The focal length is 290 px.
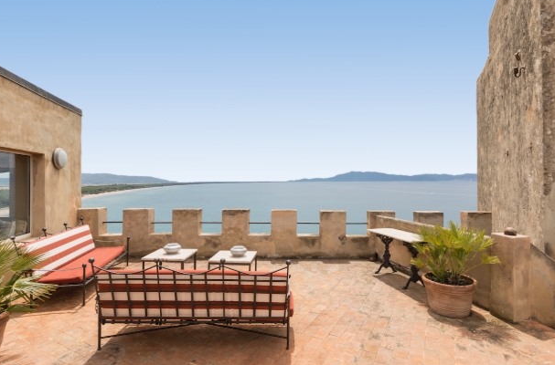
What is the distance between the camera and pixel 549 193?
541 cm

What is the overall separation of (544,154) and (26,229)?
11.4 m

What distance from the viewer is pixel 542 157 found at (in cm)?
544

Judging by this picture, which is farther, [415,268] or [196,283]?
[415,268]

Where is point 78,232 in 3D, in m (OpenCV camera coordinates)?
(-4.75, 1.19, 6.85)

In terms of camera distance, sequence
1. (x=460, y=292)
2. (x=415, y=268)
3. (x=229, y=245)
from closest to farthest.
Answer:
1. (x=460, y=292)
2. (x=415, y=268)
3. (x=229, y=245)

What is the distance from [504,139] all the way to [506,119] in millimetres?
512

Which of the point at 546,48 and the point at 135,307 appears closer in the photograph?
the point at 135,307

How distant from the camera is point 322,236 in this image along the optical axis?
858cm

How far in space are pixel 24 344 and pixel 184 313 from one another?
2277 mm

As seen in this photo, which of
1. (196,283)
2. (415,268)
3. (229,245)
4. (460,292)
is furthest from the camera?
(229,245)

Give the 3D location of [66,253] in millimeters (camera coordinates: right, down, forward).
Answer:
(-4470, 1500, 6088)

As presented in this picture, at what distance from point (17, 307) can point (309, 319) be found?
155 inches

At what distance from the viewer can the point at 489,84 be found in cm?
888

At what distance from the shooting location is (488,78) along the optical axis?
900 centimetres

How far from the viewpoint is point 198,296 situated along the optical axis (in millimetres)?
3732

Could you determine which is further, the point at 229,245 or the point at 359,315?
the point at 229,245

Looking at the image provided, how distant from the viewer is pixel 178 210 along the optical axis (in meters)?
8.48

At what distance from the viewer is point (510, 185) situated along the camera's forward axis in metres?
7.11

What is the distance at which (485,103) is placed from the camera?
9.41 m

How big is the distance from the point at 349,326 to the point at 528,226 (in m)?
4.58

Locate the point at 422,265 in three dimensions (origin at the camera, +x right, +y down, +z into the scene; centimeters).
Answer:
(264, 150, 530)

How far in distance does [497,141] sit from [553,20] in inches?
136
